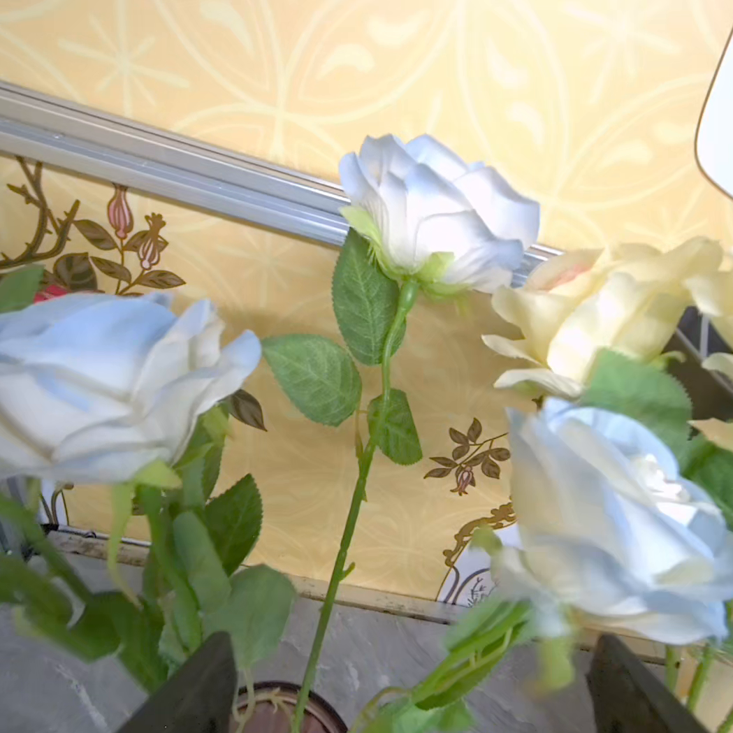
Someone directly in front of the camera, looking back at it, wants to face the bloom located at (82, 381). Should they turn left or right?
(A) left
(B) right
B
Turning the photo upside down by flipping it top to bottom, on which side would the bloom appear, left or right?
(A) right
(B) left
B
